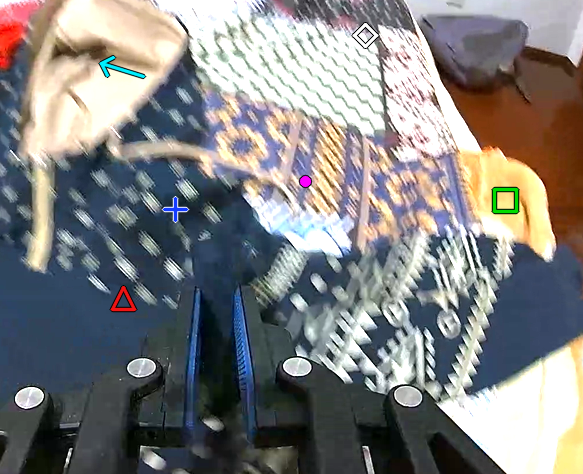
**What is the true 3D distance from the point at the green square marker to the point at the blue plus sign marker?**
Around 26.8 centimeters.

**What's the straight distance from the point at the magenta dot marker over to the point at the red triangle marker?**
Around 17.1 centimeters.

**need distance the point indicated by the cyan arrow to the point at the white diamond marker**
Around 35.1 centimeters.

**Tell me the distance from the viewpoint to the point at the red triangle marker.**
Around 21.7 centimeters.

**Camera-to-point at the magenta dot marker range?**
Around 29.9 centimeters.

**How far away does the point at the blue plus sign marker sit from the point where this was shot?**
Around 23.2 centimeters.

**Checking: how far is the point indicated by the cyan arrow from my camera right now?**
Around 30.6 centimeters.

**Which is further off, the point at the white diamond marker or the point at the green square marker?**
The point at the white diamond marker.

